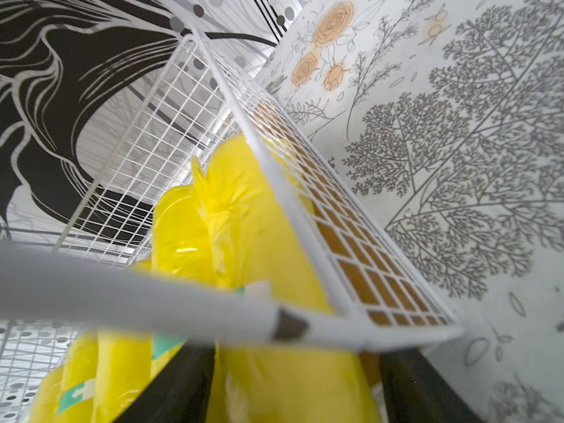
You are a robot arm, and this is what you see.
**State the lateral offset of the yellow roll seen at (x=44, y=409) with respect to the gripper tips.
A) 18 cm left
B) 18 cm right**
A) 18 cm left

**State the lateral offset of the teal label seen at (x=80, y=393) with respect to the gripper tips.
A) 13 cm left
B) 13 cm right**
A) 13 cm left

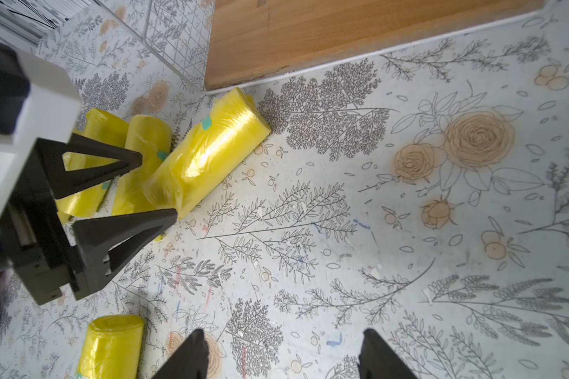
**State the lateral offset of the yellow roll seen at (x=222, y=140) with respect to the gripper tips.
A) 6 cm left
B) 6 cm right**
A) 6 cm left

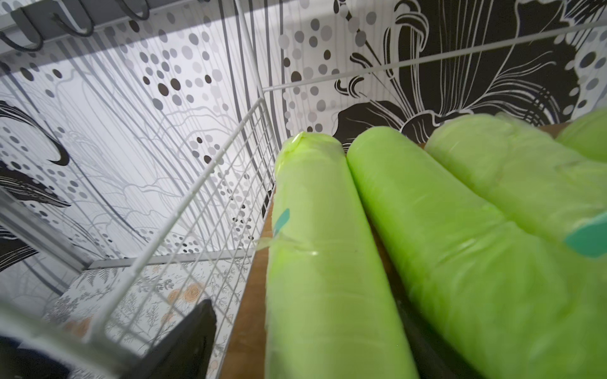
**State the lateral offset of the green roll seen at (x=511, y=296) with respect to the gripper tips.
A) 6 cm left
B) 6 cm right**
B) 6 cm right

